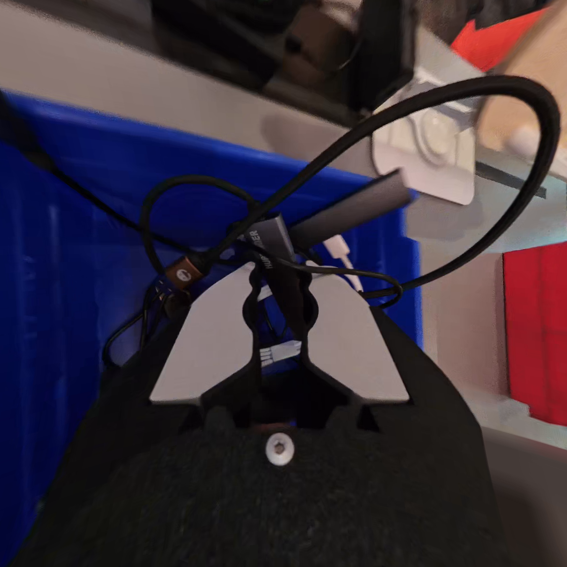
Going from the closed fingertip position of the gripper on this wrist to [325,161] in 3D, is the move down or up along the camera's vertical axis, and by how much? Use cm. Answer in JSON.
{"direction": "up", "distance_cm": 3.4}

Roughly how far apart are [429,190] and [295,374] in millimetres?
307

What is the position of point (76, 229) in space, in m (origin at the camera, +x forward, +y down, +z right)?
(0.137, -0.031, -0.119)

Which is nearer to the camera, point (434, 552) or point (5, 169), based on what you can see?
point (434, 552)

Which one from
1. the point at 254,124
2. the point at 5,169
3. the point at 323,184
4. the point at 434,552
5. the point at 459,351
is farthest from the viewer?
the point at 459,351

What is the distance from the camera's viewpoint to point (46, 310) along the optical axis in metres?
0.106

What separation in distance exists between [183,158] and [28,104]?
0.047m

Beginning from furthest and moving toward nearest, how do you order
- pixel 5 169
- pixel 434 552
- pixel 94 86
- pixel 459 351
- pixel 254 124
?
pixel 459 351 > pixel 254 124 > pixel 94 86 > pixel 5 169 > pixel 434 552

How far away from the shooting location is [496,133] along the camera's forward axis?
6.98 inches

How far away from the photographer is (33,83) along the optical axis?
150mm

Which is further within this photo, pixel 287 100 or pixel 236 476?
pixel 287 100

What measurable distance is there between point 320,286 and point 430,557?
80 mm

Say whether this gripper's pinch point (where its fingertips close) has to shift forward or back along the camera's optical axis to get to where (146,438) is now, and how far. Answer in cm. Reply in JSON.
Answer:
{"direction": "back", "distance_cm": 8.9}

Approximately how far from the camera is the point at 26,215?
0.096 metres

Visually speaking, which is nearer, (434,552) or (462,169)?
(434,552)

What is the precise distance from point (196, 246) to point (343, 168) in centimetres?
18.5

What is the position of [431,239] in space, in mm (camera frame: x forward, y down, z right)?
(338, -63, 210)

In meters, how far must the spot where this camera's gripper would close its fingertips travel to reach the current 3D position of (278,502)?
0.112

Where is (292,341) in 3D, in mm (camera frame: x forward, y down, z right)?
(198, 48, 7)

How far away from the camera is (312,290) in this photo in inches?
4.05

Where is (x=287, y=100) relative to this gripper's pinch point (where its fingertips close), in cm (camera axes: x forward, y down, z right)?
(9.1, -17.0, 0.5)

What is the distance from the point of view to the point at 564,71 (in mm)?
148

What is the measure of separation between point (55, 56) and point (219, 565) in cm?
26.4

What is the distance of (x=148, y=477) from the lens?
0.147 feet

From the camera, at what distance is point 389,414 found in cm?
5.9

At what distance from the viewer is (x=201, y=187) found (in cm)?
12.7

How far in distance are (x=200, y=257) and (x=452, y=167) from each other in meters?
0.413
